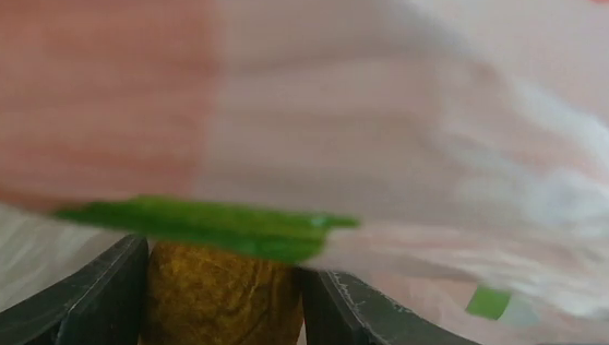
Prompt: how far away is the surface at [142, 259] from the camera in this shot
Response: 0.122 m.

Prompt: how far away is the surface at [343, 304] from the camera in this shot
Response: 0.092 m.

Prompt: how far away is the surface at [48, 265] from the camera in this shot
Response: 0.133 m.

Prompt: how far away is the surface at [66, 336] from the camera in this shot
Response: 0.071 m.

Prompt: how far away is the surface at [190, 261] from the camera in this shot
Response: 0.115 m.

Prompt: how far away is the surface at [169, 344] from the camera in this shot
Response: 0.114 m.

